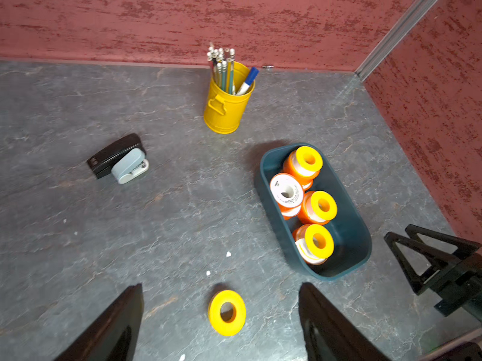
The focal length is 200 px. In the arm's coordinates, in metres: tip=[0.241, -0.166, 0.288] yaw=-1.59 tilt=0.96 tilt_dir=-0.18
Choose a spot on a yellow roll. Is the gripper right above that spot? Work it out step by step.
Yellow roll: at (230, 327)
Going straight down, the gripper lands at: (183, 291)
Error right in the image ~ 0.073 m
Error up in the image ~ -0.046 m
Image right, in the arm's axes = (cos(yaw), sin(yaw)) = (cos(-1.59), sin(-1.59)) = (-0.019, -1.000)
Image up, in the arm's axes = (-sin(yaw), cos(yaw)) = (1.000, -0.019)
Move = error right * image right + error up * image up = 0.073 * (-0.019, -1.000) + (-0.046) * (1.000, -0.019) = (-0.047, -0.072) m
Goal = tip + move = (0.241, -0.166) + (-0.047, -0.072) = (0.194, -0.238) m
Length of the move = sqrt((-0.047)**2 + (-0.072)**2) = 0.086 m
Lined up (within 0.02 m)? 0.086 >= 0.02, so no
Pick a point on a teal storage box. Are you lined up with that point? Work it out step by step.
Teal storage box: at (347, 228)
Going straight down, the gripper lands at: (183, 291)
Error right in the image ~ 0.325 m
Error up in the image ~ 0.106 m
Image right, in the arm's axes = (cos(yaw), sin(yaw)) = (cos(-1.59), sin(-1.59)) = (-0.019, -1.000)
Image up, in the arm's axes = (-sin(yaw), cos(yaw)) = (1.000, -0.019)
Move = error right * image right + error up * image up = 0.325 * (-0.019, -1.000) + 0.106 * (1.000, -0.019) = (0.100, -0.327) m
Goal = tip + move = (0.241, -0.166) + (0.100, -0.327) = (0.341, -0.493) m
Length of the move = sqrt(0.100**2 + (-0.327)**2) = 0.342 m
Lined up (within 0.02 m)? 0.342 >= 0.02, so no
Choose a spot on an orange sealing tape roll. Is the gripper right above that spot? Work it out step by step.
Orange sealing tape roll: at (319, 211)
Going straight down, the gripper lands at: (183, 291)
Error right in the image ~ 0.251 m
Error up in the image ~ 0.131 m
Image right, in the arm's axes = (cos(yaw), sin(yaw)) = (cos(-1.59), sin(-1.59)) = (-0.019, -1.000)
Image up, in the arm's axes = (-sin(yaw), cos(yaw)) = (1.000, -0.019)
Move = error right * image right + error up * image up = 0.251 * (-0.019, -1.000) + 0.131 * (1.000, -0.019) = (0.126, -0.253) m
Goal = tip + move = (0.241, -0.166) + (0.126, -0.253) = (0.367, -0.419) m
Length of the move = sqrt(0.126**2 + (-0.253)**2) = 0.283 m
Lined up (within 0.02 m)? 0.283 >= 0.02, so no
